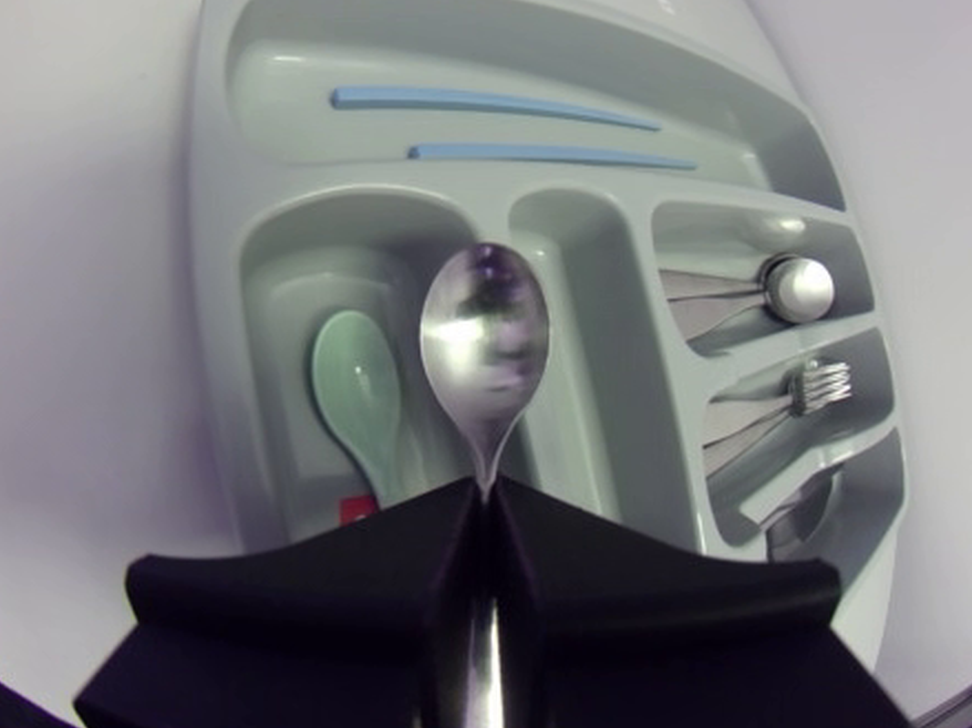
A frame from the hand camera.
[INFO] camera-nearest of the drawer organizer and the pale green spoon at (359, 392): drawer organizer
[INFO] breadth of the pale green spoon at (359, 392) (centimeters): 2.3
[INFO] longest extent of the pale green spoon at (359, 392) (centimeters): 4.0
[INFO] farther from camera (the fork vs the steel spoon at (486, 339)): fork
